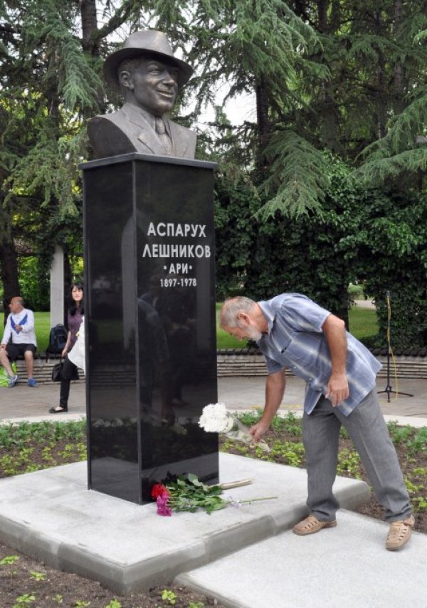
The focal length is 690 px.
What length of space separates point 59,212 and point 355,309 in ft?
64.5

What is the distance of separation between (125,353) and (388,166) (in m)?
7.71

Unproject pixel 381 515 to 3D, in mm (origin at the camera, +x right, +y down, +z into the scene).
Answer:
(1116, 1410, 4570)

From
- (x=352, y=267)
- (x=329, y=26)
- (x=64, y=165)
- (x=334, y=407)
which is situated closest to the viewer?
(x=334, y=407)

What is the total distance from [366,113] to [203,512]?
12080 millimetres

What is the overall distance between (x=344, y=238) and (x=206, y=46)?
4041mm

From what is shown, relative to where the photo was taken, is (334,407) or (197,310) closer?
(334,407)

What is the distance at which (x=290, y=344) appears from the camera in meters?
3.80

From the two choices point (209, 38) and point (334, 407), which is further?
point (209, 38)

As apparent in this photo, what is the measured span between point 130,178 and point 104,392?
4.73 feet

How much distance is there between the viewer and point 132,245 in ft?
14.3

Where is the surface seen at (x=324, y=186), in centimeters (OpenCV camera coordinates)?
(189, -201, 1171)

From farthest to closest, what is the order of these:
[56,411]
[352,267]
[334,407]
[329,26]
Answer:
[329,26], [352,267], [56,411], [334,407]

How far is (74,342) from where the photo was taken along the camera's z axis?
9.12 metres

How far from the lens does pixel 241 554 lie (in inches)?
151

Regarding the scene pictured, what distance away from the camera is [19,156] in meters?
12.2

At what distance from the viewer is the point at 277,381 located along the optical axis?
413 cm

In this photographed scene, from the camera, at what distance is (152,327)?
444cm

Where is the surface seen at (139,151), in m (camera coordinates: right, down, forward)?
(-0.50, -1.02, 4.57)

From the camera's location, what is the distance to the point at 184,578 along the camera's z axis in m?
3.54

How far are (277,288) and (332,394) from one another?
9797 millimetres

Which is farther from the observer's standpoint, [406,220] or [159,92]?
[406,220]

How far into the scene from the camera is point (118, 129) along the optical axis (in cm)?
456
